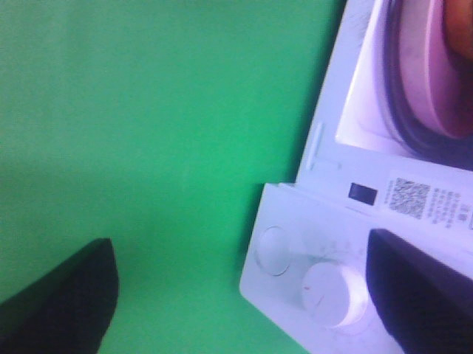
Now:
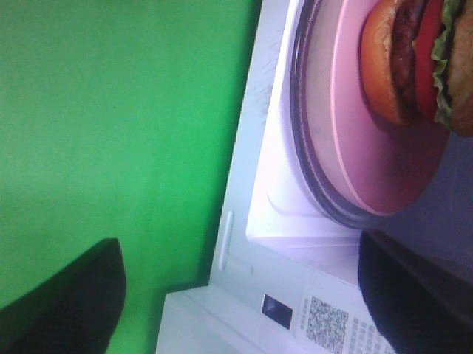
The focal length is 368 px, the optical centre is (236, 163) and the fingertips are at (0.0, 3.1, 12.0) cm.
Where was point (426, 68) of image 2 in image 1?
out of view
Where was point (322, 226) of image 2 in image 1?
[392, 146]
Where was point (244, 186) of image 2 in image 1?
[336, 100]
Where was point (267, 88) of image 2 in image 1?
[366, 15]
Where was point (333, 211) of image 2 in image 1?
[406, 134]
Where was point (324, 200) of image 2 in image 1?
[400, 122]
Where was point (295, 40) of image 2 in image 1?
out of view
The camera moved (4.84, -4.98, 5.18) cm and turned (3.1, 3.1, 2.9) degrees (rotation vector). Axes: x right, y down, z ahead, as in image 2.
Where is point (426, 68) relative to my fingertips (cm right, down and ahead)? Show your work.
Match in image 1: out of view, so can't triangulate
Depth ~ 23.5 cm
Right of the camera = (x - centre x) * depth / focal length = (426 - 236) * 23.5 / 368 = 12.1 cm
Down from the camera = (y - centre y) * depth / focal length = (68 - 163) * 23.5 / 368 = -6.1 cm
Offset = (right, down, depth) - fingertips = (12.1, -6.1, 23.5) - (0.0, 3.1, 12.0) = (12.1, -9.2, 11.5) cm
Would the fingertips close on that exact spot? no
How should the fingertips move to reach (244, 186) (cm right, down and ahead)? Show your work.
Match in image 1: (336, 100)
Lens distortion: small
Corrected for the turn = (336, 100) rotated by (-3.1, -3.1, -2.9) degrees = (311, 117)
Shift in y = 117 - 186 = -69 px
Pixels from centre = 117 - 163 = -46 px
Depth = (focal length * move down - pixels from centre * move ahead) / shift = (368 * (-4.98) - (-46) * 5.18) / (-69) = (-1832.64 - (-238.28)) / (-69) = -1594.36 / (-69) = 23.1 cm
Right of the camera = (x - centre x) * depth / focal length = (244 - 236) * 23.1 / 368 = 0.5 cm
Down from the camera = (y - centre y) * depth / focal length = (186 - 163) * 23.1 / 368 = 1.4 cm
Offset = (right, down, depth) - fingertips = (0.5, 1.4, 23.1) - (0.0, 3.1, 12.0) = (0.5, -1.7, 11.1) cm
Would the fingertips close on that exact spot? no
